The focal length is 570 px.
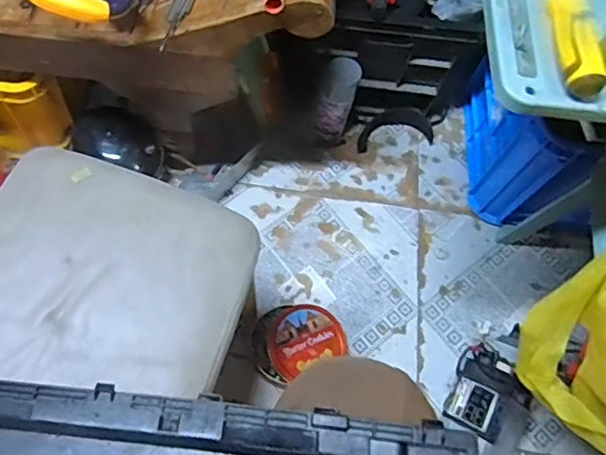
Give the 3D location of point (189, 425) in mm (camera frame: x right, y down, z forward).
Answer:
(-92, 154, 469)

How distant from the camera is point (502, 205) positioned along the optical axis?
1.106 m

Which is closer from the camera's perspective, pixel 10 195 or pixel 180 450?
pixel 180 450

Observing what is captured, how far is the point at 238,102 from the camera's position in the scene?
3.544 ft

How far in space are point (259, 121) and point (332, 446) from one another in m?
0.721

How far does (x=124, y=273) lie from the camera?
1.916ft

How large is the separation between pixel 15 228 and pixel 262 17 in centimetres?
38.1

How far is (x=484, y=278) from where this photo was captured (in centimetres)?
112.4

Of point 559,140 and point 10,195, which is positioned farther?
point 559,140

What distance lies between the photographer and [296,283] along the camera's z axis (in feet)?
3.528

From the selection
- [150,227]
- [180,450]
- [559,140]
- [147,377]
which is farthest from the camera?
[559,140]

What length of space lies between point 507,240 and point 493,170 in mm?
153

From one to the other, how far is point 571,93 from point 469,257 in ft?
2.249

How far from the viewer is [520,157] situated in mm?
988

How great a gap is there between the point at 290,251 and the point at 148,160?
0.314m

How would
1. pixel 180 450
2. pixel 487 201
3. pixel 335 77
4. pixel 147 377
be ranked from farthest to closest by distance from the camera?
pixel 487 201, pixel 335 77, pixel 147 377, pixel 180 450

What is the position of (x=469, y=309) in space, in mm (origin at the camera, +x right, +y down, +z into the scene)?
(292, 140, 1096)

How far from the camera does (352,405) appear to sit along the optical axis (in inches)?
19.11

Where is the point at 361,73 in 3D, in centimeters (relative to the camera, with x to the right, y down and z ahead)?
(10.1, -27.7, 101.3)

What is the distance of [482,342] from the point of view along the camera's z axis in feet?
3.166

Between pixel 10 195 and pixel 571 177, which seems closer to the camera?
pixel 10 195

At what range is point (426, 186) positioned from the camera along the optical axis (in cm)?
117.2
